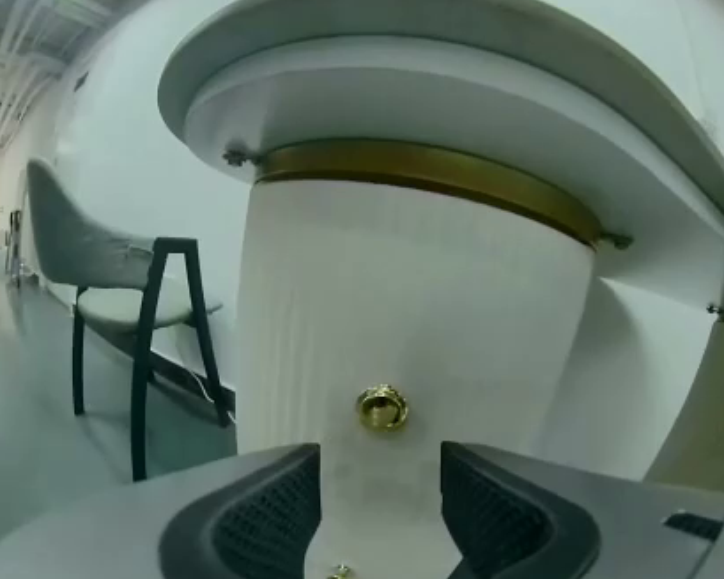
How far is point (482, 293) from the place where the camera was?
0.134 m

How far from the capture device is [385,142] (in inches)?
5.66

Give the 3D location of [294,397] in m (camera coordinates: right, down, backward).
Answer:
(-0.044, 0.069, -0.163)

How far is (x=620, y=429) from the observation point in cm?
50.9

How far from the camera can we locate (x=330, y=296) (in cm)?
15.1

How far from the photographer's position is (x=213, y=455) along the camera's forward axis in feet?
2.363

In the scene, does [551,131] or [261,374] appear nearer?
[551,131]

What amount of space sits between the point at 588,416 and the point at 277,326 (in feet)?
2.717

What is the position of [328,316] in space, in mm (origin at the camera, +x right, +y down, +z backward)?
(-19, 15, -152)

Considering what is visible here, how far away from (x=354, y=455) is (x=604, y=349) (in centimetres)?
72.6

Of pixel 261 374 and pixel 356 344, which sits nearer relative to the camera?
pixel 356 344

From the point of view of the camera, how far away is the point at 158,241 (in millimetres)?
558

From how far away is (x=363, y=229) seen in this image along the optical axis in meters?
0.143

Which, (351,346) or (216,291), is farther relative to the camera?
(216,291)

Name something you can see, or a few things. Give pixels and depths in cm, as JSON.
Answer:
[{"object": "drawer", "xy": [423, 289], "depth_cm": 13.7}]

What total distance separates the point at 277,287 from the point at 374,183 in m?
0.085

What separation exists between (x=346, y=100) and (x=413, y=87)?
3.5 centimetres

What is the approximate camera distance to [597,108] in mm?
76
